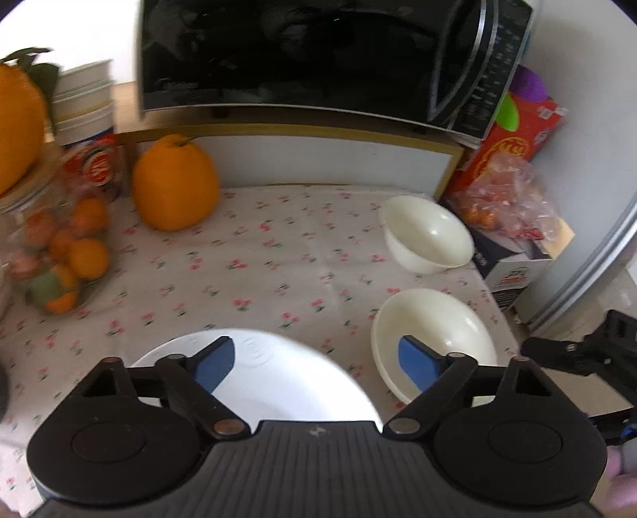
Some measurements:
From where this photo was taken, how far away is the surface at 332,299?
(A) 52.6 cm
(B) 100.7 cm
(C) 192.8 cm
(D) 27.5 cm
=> (D) 27.5 cm
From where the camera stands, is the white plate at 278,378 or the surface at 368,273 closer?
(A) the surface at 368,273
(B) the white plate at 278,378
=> (B) the white plate at 278,378
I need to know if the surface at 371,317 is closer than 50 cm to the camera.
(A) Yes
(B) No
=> (A) Yes
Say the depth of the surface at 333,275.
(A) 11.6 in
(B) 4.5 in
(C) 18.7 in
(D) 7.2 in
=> (A) 11.6 in
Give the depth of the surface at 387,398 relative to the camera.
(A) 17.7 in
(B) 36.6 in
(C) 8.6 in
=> (C) 8.6 in
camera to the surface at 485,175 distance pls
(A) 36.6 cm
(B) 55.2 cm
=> (B) 55.2 cm
